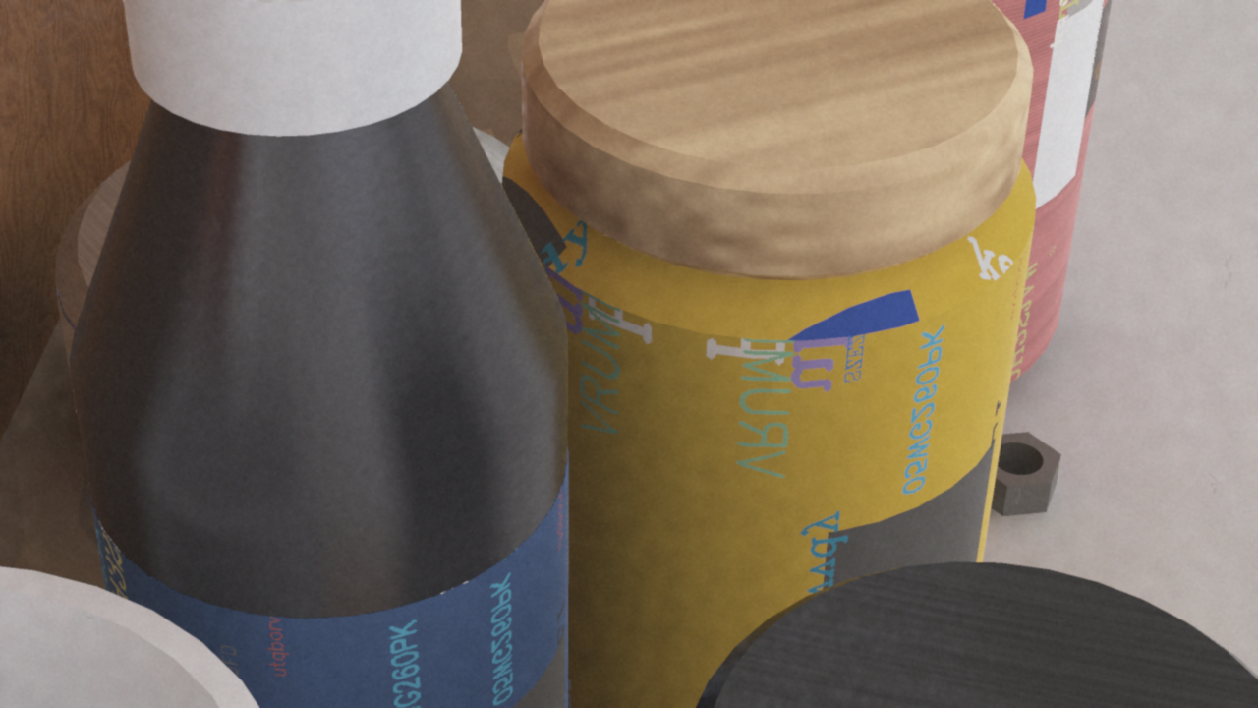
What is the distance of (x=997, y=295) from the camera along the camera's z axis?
0.267 metres

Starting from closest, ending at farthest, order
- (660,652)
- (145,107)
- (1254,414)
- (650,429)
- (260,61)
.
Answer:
(260,61), (650,429), (660,652), (1254,414), (145,107)

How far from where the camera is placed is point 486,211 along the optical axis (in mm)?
214

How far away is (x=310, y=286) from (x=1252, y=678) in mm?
91

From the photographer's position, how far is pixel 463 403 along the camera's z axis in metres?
0.212

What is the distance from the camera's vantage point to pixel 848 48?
26.7cm

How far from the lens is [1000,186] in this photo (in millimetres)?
263

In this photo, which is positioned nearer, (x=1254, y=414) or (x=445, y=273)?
(x=445, y=273)

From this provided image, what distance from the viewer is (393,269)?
0.205 m

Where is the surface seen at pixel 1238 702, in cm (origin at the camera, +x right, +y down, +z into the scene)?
(5.4, 3.1, 20.0)

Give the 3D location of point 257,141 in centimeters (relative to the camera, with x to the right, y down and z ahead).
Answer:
(-3.3, -1.9, 19.9)

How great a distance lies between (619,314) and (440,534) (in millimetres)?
52

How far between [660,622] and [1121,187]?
0.651 feet

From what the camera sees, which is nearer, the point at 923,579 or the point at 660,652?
the point at 923,579

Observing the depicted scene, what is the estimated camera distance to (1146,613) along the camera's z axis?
0.208 m

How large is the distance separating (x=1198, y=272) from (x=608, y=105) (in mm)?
201

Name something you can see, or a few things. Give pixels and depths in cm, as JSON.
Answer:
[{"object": "jar", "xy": [769, 304], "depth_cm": 25.6}]

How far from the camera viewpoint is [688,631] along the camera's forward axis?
0.284m
